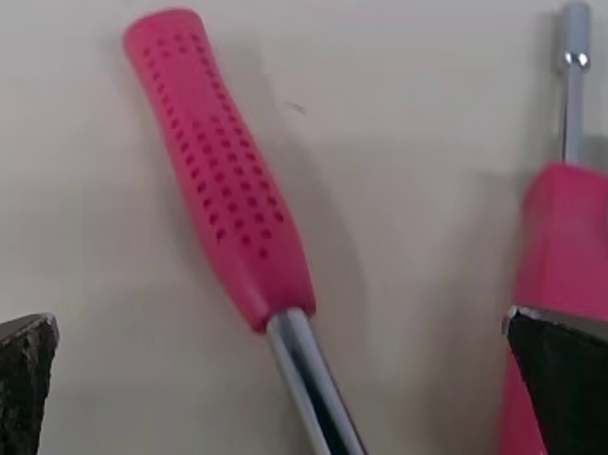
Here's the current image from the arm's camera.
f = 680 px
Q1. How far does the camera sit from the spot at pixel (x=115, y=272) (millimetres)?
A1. 148 mm

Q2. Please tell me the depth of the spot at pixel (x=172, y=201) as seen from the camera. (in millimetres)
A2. 163 mm

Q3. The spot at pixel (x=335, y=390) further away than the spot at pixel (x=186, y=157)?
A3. no

